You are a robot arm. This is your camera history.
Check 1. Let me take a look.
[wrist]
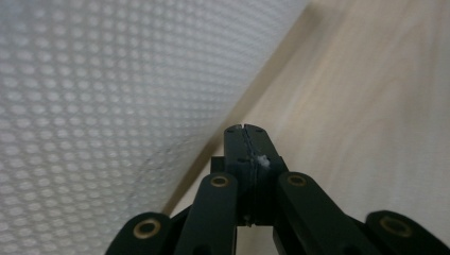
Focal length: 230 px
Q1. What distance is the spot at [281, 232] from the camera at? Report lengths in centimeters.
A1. 7.4 cm

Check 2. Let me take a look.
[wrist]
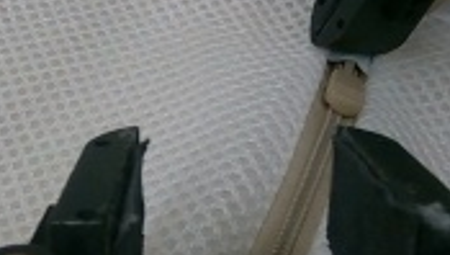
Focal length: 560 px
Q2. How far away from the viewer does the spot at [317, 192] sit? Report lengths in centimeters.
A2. 14.7 cm

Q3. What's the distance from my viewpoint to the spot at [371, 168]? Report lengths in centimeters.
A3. 8.6 cm

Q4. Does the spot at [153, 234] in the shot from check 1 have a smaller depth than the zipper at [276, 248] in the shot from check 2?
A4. yes

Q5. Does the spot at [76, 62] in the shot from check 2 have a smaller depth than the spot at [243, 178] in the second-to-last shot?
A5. no

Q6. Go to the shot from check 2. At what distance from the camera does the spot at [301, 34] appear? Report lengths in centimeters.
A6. 17.0 cm

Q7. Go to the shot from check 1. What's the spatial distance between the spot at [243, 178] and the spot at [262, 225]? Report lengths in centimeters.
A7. 1.9 cm

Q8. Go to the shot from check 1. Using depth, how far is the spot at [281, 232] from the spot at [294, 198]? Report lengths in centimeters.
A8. 1.7 cm

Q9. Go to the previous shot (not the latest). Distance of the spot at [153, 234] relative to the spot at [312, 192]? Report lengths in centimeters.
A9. 4.6 cm

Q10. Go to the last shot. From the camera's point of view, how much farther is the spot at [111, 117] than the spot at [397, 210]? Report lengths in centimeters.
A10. 7.6 cm

